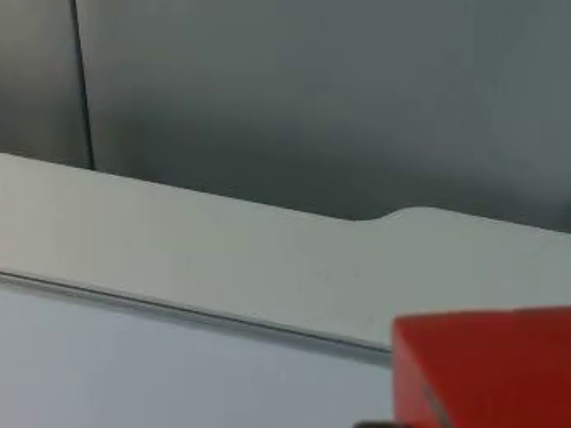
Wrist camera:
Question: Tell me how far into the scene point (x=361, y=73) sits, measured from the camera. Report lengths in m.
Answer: The depth is 0.696 m.

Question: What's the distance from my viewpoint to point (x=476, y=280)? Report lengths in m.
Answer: Point (x=476, y=280) sits about 0.699 m away.

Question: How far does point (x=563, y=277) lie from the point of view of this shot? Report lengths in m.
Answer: Point (x=563, y=277) sits about 0.708 m away.

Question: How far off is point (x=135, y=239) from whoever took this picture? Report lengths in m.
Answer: Estimated at 0.698 m.

